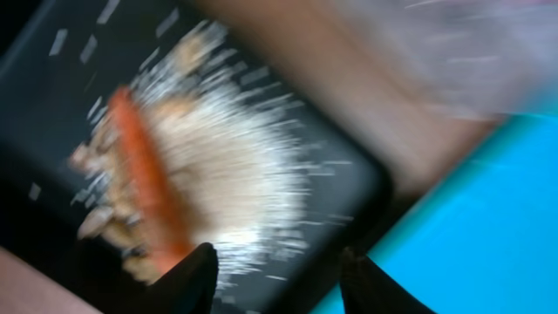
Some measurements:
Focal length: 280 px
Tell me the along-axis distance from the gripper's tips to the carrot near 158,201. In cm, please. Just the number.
8.3
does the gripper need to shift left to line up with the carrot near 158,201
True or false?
true
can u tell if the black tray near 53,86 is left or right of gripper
left
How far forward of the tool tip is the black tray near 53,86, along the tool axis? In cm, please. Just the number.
11.8
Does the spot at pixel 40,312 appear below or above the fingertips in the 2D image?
below
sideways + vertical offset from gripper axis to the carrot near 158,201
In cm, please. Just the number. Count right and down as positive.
-8.0, 3.6
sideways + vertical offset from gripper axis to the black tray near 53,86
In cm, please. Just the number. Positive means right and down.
-15.1, -3.2
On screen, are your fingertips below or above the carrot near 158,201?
below
